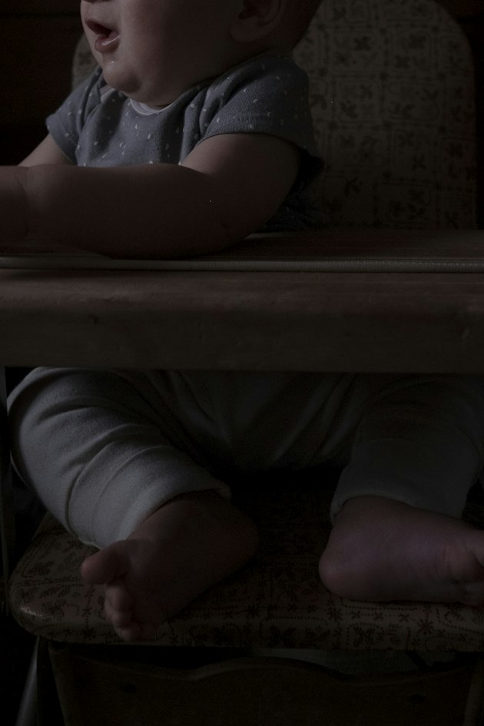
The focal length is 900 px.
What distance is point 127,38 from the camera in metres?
0.73

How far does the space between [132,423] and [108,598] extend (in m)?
0.15

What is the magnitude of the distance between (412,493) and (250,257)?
0.21 meters

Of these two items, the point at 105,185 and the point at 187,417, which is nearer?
the point at 105,185

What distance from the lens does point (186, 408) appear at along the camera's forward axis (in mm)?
748

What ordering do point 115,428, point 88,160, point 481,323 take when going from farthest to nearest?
point 88,160
point 115,428
point 481,323

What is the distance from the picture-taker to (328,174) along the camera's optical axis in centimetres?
108

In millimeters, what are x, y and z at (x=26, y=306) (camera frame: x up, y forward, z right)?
(31, 479, -115)

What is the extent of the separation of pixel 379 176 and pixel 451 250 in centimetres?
47

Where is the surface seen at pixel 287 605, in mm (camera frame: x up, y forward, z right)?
(-162, 613, 31)

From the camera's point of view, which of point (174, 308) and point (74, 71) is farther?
point (74, 71)

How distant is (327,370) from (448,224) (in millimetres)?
673

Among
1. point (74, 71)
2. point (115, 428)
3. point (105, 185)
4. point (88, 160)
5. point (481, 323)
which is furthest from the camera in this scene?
point (74, 71)

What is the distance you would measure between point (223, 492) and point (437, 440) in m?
0.17

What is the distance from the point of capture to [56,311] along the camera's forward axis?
0.48 metres

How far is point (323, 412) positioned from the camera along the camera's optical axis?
0.75 meters

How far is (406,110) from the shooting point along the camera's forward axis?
1.07 metres

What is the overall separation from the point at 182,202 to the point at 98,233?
2.5 inches

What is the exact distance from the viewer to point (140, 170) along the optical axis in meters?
0.58

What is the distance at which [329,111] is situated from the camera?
1.08 metres

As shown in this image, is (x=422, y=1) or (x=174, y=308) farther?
(x=422, y=1)

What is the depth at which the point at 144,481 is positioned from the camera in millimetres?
649

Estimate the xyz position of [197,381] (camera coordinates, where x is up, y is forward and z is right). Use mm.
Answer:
(-15, 739, -37)
